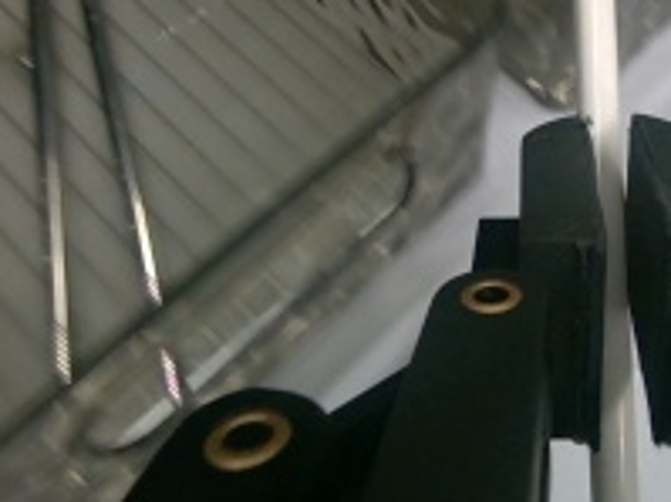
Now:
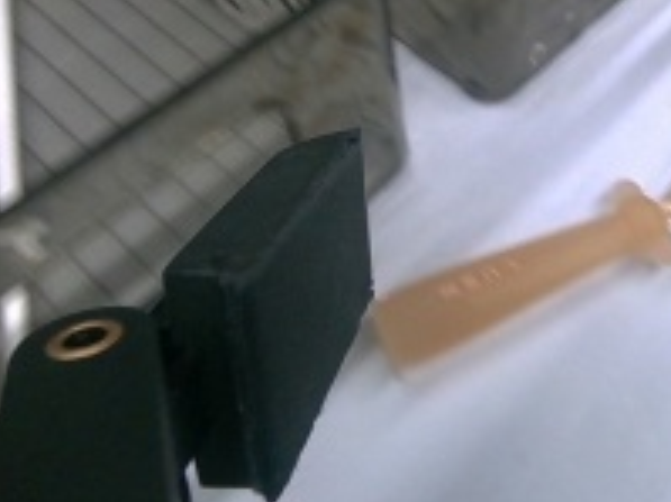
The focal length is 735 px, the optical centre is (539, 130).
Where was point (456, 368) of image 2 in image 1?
hidden
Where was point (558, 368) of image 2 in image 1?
hidden
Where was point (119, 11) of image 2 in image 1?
out of view
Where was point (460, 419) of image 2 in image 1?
hidden
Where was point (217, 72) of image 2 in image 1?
[369, 134]
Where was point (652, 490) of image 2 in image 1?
out of view
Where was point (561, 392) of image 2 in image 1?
hidden
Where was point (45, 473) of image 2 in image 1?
on the gripper
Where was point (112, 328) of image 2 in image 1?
on the gripper
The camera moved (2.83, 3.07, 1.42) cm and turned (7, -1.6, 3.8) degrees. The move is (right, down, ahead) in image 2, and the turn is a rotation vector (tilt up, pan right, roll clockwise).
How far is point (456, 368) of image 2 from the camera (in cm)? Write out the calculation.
Same point in image 1: hidden, so can't triangulate
Depth ≈ 17.9 cm
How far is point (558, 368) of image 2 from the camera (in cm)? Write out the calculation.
Same point in image 1: hidden, so can't triangulate
Depth ≈ 18.1 cm
